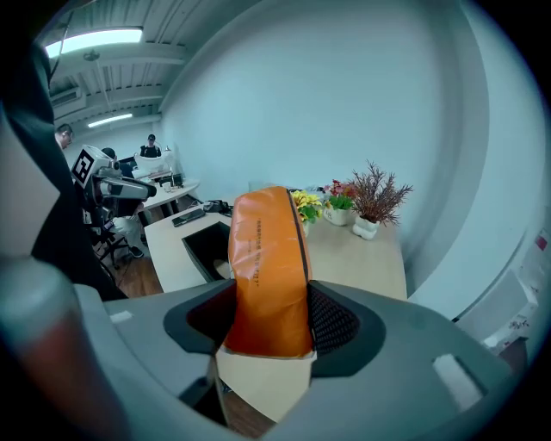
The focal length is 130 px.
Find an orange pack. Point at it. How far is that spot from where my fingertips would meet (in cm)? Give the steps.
Where the fingertips would meet: at (265, 279), depth ≈ 10.7 cm
Orange pack: at (269, 251), depth ≈ 9.1 cm
Ahead = object depth − fingertip depth = 9.1 − 10.7 = -1.6 cm
Right of the fingertips ≈ 0.4 cm
Down from the fingertips ≈ -2.9 cm
Straight-line distance = √(ahead² + right² + down²) = √((-1.6)² + 0.4² + (-2.9)²) = 3.3 cm
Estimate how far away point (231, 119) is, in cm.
116.9
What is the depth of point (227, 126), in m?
1.239
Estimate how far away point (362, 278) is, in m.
0.303
